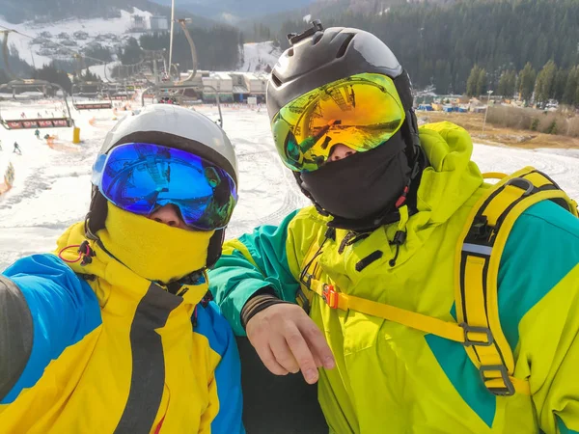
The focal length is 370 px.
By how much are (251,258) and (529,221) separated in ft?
4.37

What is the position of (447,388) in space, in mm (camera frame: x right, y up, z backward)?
(523, -568, -1220)

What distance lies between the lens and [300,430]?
1.71 meters

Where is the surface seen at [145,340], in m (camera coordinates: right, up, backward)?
(-0.57, -0.49, -1.47)

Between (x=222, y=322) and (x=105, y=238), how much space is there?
64 cm

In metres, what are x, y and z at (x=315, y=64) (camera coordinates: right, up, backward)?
(0.11, 0.65, -1.57)

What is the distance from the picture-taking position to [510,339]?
114cm

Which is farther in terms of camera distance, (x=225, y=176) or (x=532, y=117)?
(x=532, y=117)

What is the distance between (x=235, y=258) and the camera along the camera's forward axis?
1973 millimetres

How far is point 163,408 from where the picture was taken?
140 centimetres

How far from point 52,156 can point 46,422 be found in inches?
694

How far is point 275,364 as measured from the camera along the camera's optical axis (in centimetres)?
129

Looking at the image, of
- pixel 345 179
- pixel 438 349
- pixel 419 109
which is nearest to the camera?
pixel 438 349

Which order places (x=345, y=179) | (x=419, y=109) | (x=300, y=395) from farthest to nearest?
(x=419, y=109) > (x=300, y=395) > (x=345, y=179)

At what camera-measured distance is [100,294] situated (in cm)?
148

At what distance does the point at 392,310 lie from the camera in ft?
4.40

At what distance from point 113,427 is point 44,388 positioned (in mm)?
279

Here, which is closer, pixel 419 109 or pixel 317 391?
pixel 317 391

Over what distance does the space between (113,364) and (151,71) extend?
2684 inches

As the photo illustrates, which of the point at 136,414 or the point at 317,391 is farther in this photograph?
the point at 317,391

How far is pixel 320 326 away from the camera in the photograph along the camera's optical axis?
1609mm

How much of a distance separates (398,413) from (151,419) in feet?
2.99

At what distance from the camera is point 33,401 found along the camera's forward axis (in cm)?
121
